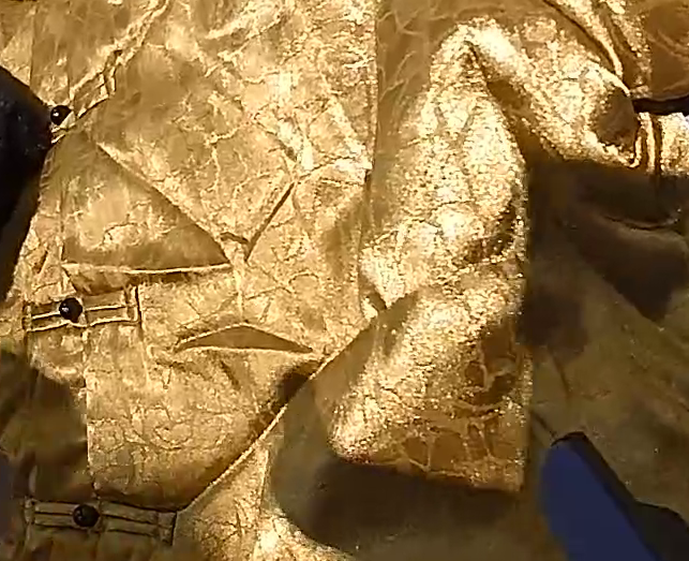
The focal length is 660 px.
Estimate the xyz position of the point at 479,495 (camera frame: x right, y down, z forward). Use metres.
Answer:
(0.037, 0.058, 0.169)

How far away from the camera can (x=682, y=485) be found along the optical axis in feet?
0.48

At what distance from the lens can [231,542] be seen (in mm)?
223

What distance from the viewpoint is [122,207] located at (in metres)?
0.25

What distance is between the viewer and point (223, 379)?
0.23 meters

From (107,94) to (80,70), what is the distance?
0.083 feet

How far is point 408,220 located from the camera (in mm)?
172

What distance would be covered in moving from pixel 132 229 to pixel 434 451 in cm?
14.7

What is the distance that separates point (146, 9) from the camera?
243 mm

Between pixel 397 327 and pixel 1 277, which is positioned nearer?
pixel 397 327

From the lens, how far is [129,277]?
0.25 m

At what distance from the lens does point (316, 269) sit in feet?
0.69

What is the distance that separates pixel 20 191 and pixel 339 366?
0.622ft

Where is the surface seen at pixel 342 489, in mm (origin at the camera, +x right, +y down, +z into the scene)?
(0, 59, 180)

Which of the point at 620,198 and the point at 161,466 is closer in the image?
the point at 620,198

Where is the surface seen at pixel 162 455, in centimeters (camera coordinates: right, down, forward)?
(-7.0, 6.9, 24.4)

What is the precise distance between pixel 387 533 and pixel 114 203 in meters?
0.17

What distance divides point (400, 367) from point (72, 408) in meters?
0.17

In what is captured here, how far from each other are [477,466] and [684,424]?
0.186ft

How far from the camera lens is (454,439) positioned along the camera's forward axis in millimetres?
170

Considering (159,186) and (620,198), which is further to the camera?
(159,186)
